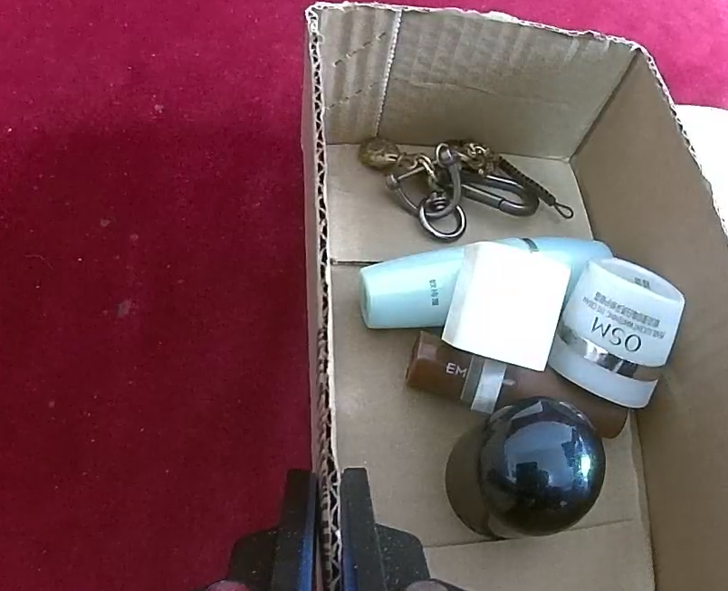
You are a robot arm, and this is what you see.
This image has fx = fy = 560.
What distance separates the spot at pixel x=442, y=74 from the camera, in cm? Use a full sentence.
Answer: Seen from the camera, the spot at pixel x=442, y=74 lies at a depth of 18 cm.
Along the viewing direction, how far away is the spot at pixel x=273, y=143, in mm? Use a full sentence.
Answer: The spot at pixel x=273, y=143 is at a depth of 214 mm.
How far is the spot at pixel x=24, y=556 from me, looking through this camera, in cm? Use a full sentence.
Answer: The range from the camera to the spot at pixel x=24, y=556 is 14 cm.
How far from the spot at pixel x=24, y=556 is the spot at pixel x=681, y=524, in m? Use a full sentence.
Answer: The real-world distance between the spot at pixel x=681, y=524 and the spot at pixel x=24, y=556 is approximately 0.21 m.
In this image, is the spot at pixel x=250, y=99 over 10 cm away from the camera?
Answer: yes
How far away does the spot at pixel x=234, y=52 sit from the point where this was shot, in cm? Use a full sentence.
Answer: Looking through the camera, the spot at pixel x=234, y=52 is about 24 cm away.
